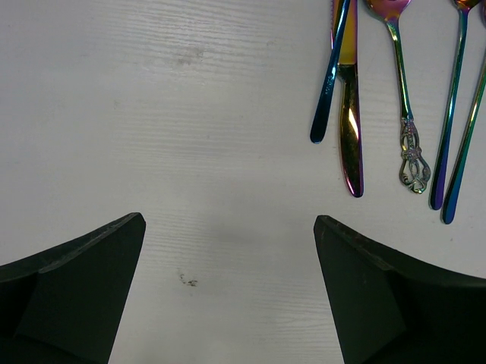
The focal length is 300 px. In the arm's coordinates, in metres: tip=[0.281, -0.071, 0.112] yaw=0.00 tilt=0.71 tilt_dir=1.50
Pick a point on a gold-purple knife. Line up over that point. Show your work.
Gold-purple knife: at (350, 127)
Spot straight below the gripper: (227, 186)
Error right in the picture ≈ 0.098 m
Error up in the picture ≈ 0.048 m
Picture right, in the arm's axes = (cos(yaw), sin(yaw)) = (cos(0.00), sin(0.00)) = (1.000, 0.000)
Picture up, in the arm's axes = (-sin(yaw), cos(yaw)) = (0.000, 1.000)
Move = error right · picture right + error up · picture up = 0.098 · (1.000, 0.000) + 0.048 · (0.000, 1.000) = (0.098, 0.048) m
New position = tip + move = (0.281, -0.071) + (0.098, 0.048) = (0.379, -0.023) m
Distance to move = √(0.098² + 0.048²) = 0.109 m
Lined up before moving (within 0.02 m)? 0.109 ≥ 0.02, so no
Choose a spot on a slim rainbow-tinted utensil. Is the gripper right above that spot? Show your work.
Slim rainbow-tinted utensil: at (414, 171)
Spot straight below the gripper: (227, 186)
Error right in the picture ≈ 0.155 m
Error up in the picture ≈ 0.012 m
Picture right, in the arm's axes = (cos(yaw), sin(yaw)) = (cos(0.00), sin(0.00)) = (1.000, 0.000)
Picture up, in the arm's axes = (-sin(yaw), cos(yaw)) = (0.000, 1.000)
Move = error right · picture right + error up · picture up = 0.155 · (1.000, 0.000) + 0.012 · (0.000, 1.000) = (0.155, 0.012) m
New position = tip + move = (0.281, -0.071) + (0.155, 0.012) = (0.436, -0.059) m
Distance to move = √(0.155² + 0.012²) = 0.155 m
Lined up (within 0.02 m)? 0.155 ≥ 0.02, so no
